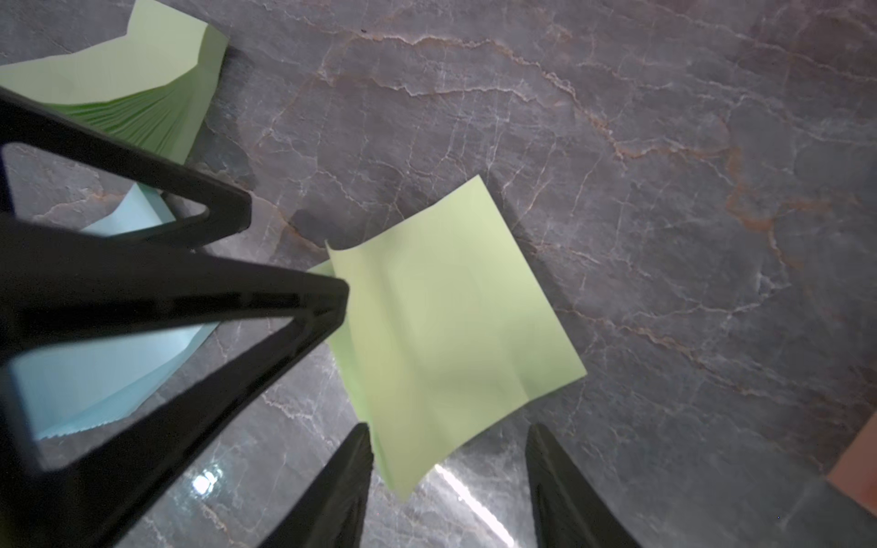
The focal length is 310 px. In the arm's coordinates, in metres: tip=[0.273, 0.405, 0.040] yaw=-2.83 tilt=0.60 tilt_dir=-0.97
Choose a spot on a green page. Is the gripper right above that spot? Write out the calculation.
Green page: at (452, 345)
Where the gripper would land: (461, 410)
Gap right in the picture ≈ -0.004 m
Gap up in the picture ≈ 0.024 m
Picture right, in the arm's axes = (cos(yaw), sin(yaw)) = (cos(-2.83), sin(-2.83)) = (-0.952, -0.307)
Picture up, in the arm's axes = (-sin(yaw), cos(yaw)) = (0.307, -0.952)
Move = gap right × picture right + gap up × picture up = -0.004 × (-0.952, -0.307) + 0.024 × (0.307, -0.952) = (0.011, -0.022) m
New position = tip + move = (0.273, 0.405) + (0.011, -0.022) = (0.284, 0.383) m
Distance to move = √(0.011² + (-0.022)²) = 0.025 m
Lined up (within 0.02 m)? 0.025 ≥ 0.02, so no
